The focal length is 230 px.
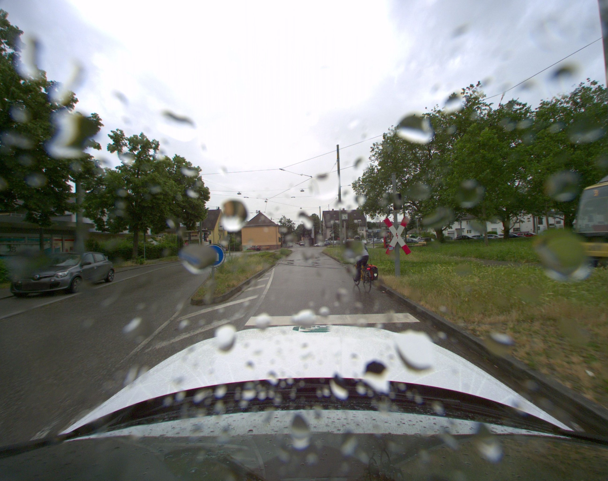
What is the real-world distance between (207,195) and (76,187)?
1318 centimetres

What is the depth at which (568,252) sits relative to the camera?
756cm

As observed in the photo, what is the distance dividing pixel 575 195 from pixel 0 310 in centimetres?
1886

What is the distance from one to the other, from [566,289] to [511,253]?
374 inches

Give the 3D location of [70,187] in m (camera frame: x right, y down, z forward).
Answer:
(-14.24, -3.08, 13.65)

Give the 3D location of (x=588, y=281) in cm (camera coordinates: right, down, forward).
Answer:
(583, 86, 474)

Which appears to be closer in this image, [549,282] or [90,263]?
[549,282]

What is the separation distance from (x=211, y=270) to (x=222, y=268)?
1732 millimetres

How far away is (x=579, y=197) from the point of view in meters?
7.80

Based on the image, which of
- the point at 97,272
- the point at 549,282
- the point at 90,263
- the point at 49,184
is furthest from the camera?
the point at 49,184

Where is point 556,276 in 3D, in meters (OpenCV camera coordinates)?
(5.81, 0.85, 5.32)

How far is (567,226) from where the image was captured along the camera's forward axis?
7820mm

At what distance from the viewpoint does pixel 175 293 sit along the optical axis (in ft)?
20.1

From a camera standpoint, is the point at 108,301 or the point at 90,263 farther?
the point at 90,263

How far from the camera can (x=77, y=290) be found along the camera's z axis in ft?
28.9

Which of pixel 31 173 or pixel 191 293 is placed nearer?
pixel 191 293

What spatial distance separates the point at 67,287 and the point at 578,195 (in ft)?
60.8

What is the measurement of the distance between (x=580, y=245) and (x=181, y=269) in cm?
1219

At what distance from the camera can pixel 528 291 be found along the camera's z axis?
15.4 feet

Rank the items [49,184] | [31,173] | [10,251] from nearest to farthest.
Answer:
[31,173] → [49,184] → [10,251]

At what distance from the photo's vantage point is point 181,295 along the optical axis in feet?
20.2

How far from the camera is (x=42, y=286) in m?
8.00

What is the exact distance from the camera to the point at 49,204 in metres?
12.7
